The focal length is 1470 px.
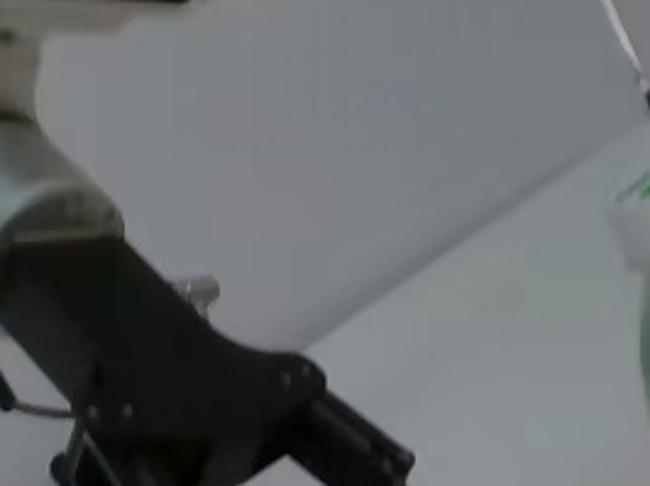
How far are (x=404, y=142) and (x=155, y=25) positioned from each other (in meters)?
0.179

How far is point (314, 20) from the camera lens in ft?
3.056

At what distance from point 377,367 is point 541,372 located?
0.447 ft

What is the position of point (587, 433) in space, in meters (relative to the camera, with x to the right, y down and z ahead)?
(0.119, 0.086, 0.664)

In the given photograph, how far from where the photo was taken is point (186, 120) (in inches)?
36.14

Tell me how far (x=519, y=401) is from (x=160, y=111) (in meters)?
0.313

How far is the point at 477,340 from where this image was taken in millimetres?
816

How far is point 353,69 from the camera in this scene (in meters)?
0.945

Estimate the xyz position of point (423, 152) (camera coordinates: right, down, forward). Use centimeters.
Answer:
(6.5, -6.0, 97.1)

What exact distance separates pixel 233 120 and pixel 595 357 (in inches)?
12.09

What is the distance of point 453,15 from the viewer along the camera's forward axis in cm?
96.0

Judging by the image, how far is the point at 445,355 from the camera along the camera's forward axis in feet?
2.690

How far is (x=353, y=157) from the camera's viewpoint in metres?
0.956

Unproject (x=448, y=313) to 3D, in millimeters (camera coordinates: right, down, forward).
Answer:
(73, 42, 872)

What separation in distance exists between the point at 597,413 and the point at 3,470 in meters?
0.409

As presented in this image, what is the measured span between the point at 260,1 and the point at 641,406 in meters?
0.386

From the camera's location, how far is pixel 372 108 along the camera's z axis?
0.954m

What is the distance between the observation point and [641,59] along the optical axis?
99.1cm
